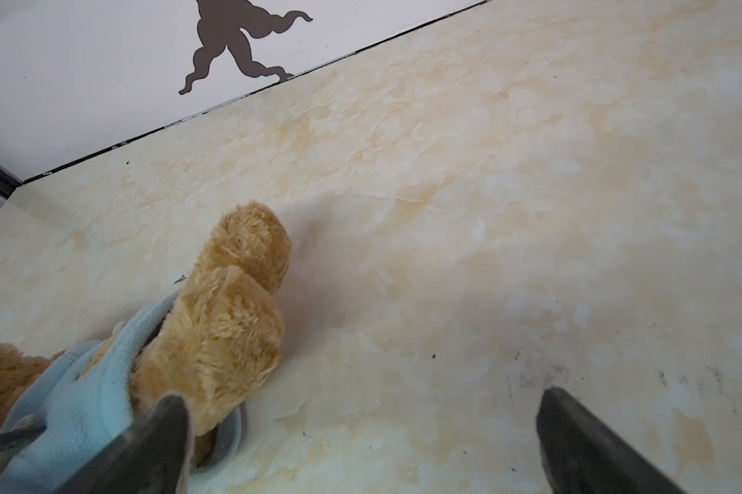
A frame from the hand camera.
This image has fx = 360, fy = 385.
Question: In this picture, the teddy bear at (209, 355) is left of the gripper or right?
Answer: Left.

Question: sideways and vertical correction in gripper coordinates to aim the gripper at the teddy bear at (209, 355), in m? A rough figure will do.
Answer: 0.07 metres left and 0.06 metres down.

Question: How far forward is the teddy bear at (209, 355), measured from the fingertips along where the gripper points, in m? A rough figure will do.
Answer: 0.07 metres.

